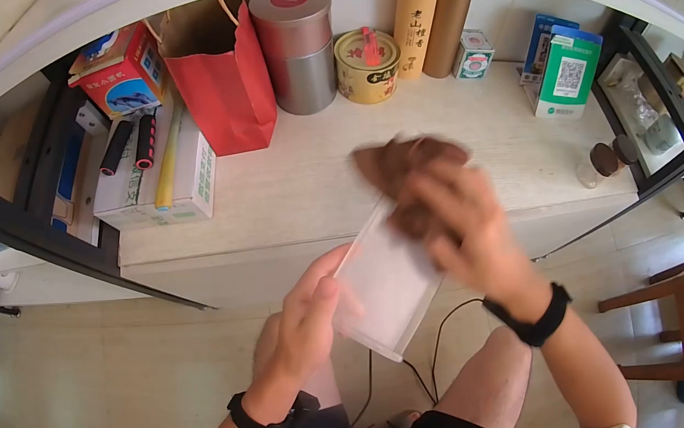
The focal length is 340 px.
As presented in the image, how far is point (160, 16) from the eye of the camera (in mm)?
318

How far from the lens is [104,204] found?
1.244 feet

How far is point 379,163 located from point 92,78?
398 mm

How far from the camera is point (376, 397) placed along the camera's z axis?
76.2 cm

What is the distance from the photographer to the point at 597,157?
411 millimetres

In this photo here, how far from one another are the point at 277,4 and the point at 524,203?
431 millimetres

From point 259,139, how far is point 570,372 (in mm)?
487

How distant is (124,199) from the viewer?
0.381m

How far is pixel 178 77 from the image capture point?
0.318 m

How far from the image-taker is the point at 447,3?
1.292 feet

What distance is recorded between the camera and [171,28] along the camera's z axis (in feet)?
1.121

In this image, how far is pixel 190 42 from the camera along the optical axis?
39.8 centimetres

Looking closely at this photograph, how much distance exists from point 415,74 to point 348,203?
0.266 metres

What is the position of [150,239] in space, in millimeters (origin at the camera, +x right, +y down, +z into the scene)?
(-282, 35, 439)

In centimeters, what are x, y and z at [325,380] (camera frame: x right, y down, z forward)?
(-2.9, 30.4, 56.5)

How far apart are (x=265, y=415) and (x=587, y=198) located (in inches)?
22.63

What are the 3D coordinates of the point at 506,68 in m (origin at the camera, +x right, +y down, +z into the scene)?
(0.311, -0.277, 0.540)
